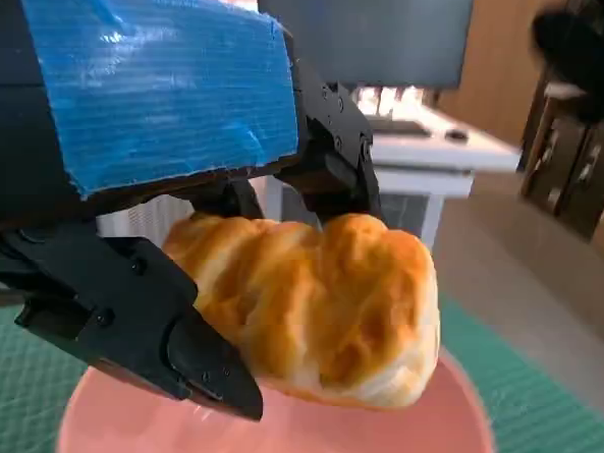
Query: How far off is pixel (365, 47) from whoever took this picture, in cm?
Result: Roughly 113.9 centimeters.
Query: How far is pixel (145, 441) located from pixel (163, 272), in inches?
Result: ~6.5 inches
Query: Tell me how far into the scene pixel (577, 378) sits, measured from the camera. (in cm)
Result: That's 128.5 centimeters.
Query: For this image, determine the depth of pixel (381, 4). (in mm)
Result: Estimated at 1101 millimeters.
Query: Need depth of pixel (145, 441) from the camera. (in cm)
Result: Pixel (145, 441) sits about 20.9 centimeters away.
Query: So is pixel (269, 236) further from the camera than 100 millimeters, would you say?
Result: Yes
